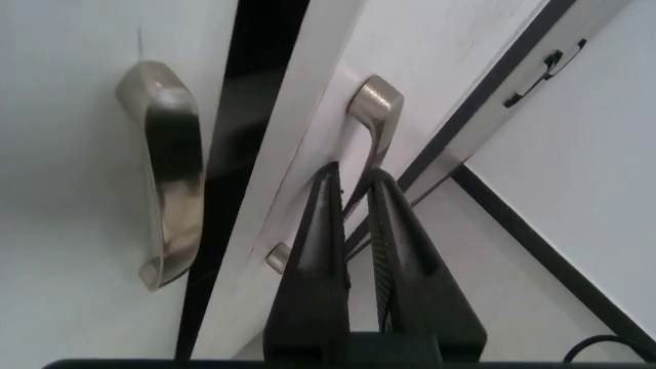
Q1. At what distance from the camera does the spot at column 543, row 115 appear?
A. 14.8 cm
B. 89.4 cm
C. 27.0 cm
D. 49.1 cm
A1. B

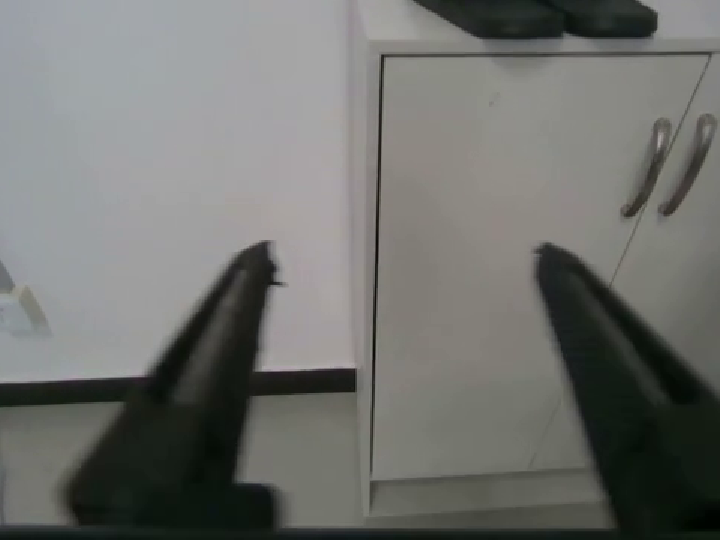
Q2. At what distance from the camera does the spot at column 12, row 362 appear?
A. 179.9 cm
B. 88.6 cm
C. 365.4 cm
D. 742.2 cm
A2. B

